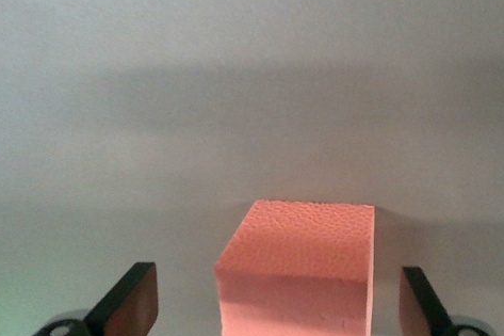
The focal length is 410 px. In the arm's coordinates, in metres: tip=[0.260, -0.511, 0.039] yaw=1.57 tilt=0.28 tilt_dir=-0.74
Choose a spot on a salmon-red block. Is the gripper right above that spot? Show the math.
Salmon-red block: pixel (296, 292)
Where the gripper would land: (278, 287)
Gap right in the image: about 0.010 m
Gap up in the image: about 0.006 m
Image right, in the arm's axes = (cos(yaw), sin(yaw)) = (cos(1.57), sin(1.57)) = (0.001, 1.000)
Image up, in the arm's axes = (-sin(yaw), cos(yaw)) = (-1.000, 0.001)
Move = gap right * image right + gap up * image up = 0.010 * (0.001, 1.000) + 0.006 * (-1.000, 0.001) = (-0.006, 0.010) m
Target = tip + move = (0.260, -0.511) + (-0.006, 0.010) = (0.254, -0.501) m
Length of the move = sqrt((-0.006)^2 + 0.010^2) = 0.012 m
Lined up (within 0.02 m)? 0.012 < 0.02, so yes
